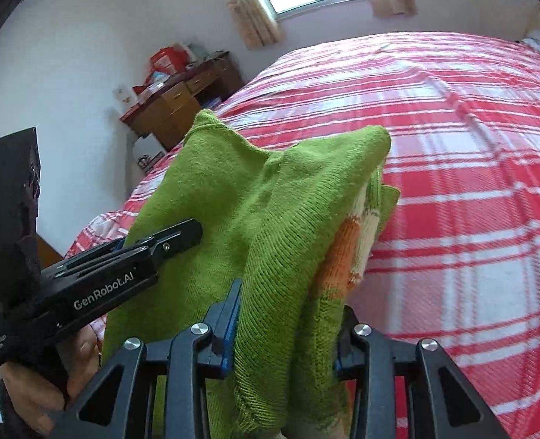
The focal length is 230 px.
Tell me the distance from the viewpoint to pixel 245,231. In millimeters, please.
156 millimeters or so.
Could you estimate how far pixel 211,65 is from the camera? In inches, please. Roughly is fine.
It's about 71 inches away.
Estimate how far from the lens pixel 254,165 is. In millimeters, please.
Depth: 193 millimeters.
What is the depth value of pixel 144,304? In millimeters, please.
It's roughly 122 millimeters from the lens.
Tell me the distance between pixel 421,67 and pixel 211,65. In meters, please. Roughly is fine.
I'd say 2.05 meters.
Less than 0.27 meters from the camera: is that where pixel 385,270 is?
Yes
